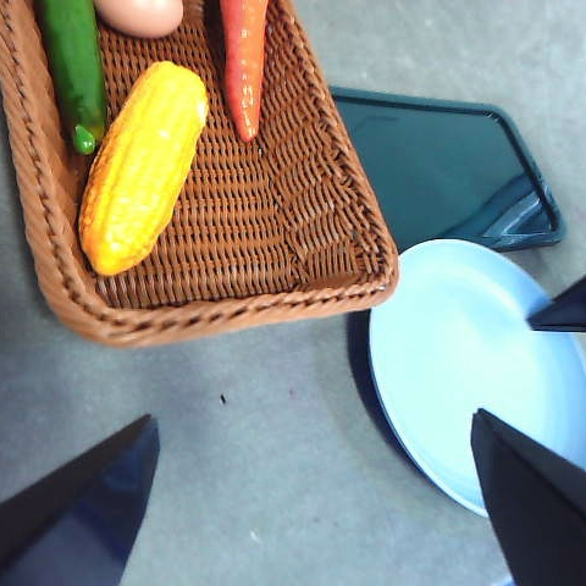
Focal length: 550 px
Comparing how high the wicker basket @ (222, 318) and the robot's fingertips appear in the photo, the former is higher.
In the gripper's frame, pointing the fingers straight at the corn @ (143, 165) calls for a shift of 91 millimetres left and 33 millimetres up.
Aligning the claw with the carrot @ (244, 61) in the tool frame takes 49 millimetres left and 86 millimetres up.
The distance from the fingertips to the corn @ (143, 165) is 210 millimetres.
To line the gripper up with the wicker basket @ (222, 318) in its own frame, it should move 45 millimetres left and 31 millimetres down.
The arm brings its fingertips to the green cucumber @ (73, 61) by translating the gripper 139 millimetres left, 84 millimetres up and 238 millimetres forward.
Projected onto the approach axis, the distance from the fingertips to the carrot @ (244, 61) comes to 298 millimetres.
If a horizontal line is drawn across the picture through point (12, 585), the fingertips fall above it.
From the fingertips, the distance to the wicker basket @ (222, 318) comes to 146 millimetres.
